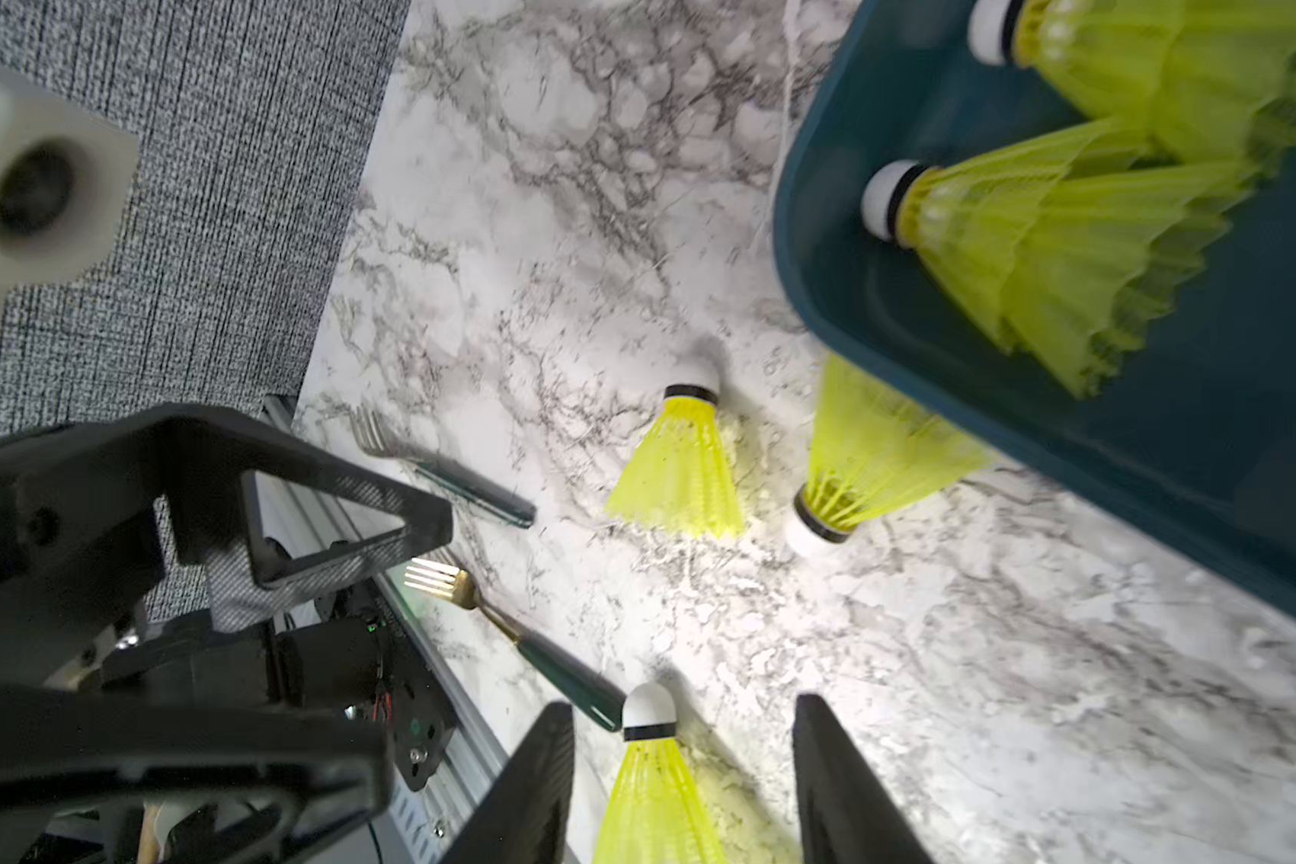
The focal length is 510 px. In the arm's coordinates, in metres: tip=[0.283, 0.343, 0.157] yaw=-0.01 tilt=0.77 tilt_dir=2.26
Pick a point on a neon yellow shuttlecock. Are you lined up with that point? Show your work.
Neon yellow shuttlecock: at (675, 490)
Going straight down, the gripper lands at: (862, 602)
Offset right in the image ≈ -0.063 m
Offset up in the image ≈ 0.044 m
Image right, in the arm's axes = (cos(yaw), sin(yaw)) = (cos(-0.01), sin(-0.01)) = (1.000, -0.010)
Image up, in the arm's axes = (-sin(yaw), cos(yaw)) = (0.010, 1.000)
Move = offset right * image right + offset up * image up = -0.063 * (1.000, -0.010) + 0.044 * (0.010, 1.000) = (-0.063, 0.045) m
Goal = tip + move = (0.283, 0.343) + (-0.063, 0.045) = (0.220, 0.388) m
Length of the move = sqrt((-0.063)^2 + 0.045^2) = 0.077 m
Lined up (within 0.02 m)? 0.077 >= 0.02, so no
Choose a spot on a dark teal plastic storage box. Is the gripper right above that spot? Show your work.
Dark teal plastic storage box: at (1254, 440)
Going straight down, the gripper lands at: (862, 602)
Offset right in the image ≈ 0.118 m
Offset up in the image ≈ 0.059 m
Image right, in the arm's axes = (cos(yaw), sin(yaw)) = (cos(-0.01), sin(-0.01)) = (1.000, -0.010)
Image up, in the arm's axes = (-sin(yaw), cos(yaw)) = (0.010, 1.000)
Move = offset right * image right + offset up * image up = 0.118 * (1.000, -0.010) + 0.059 * (0.010, 1.000) = (0.119, 0.058) m
Goal = tip + move = (0.283, 0.343) + (0.119, 0.058) = (0.402, 0.401) m
Length of the move = sqrt(0.119^2 + 0.058^2) = 0.132 m
Lined up (within 0.02 m)? 0.132 >= 0.02, so no
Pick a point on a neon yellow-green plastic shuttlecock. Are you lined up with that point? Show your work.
Neon yellow-green plastic shuttlecock: at (660, 852)
Going straight down, the gripper lands at: (862, 602)
Offset right in the image ≈ -0.081 m
Offset up in the image ≈ -0.103 m
Image right, in the arm's axes = (cos(yaw), sin(yaw)) = (cos(-0.01), sin(-0.01)) = (1.000, -0.010)
Image up, in the arm's axes = (-sin(yaw), cos(yaw)) = (0.010, 1.000)
Move = offset right * image right + offset up * image up = -0.081 * (1.000, -0.010) + (-0.103) * (0.010, 1.000) = (-0.082, -0.102) m
Goal = tip + move = (0.283, 0.343) + (-0.082, -0.102) = (0.201, 0.241) m
Length of the move = sqrt((-0.082)^2 + (-0.102)^2) = 0.131 m
Lined up (within 0.02 m)? 0.131 >= 0.02, so no
